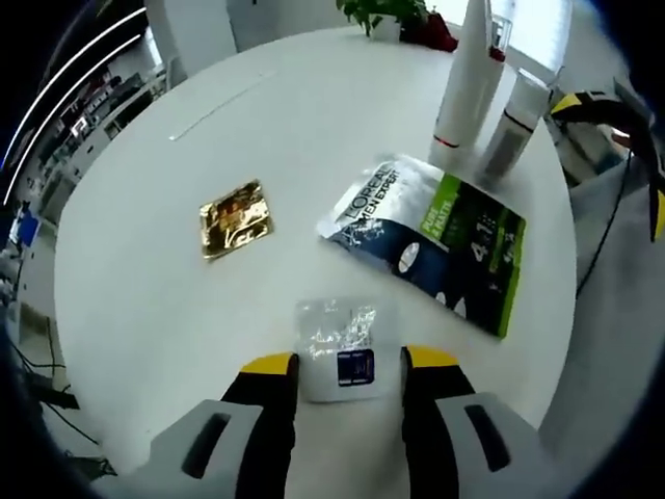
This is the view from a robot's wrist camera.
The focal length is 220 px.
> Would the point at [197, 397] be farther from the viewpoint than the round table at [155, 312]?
nope
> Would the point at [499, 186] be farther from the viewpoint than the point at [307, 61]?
nope
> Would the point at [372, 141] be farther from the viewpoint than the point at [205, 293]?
yep
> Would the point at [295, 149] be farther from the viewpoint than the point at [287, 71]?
nope
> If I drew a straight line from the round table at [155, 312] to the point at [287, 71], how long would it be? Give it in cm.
about 49.5 centimetres
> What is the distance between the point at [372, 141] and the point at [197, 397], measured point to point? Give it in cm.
about 27.7 centimetres
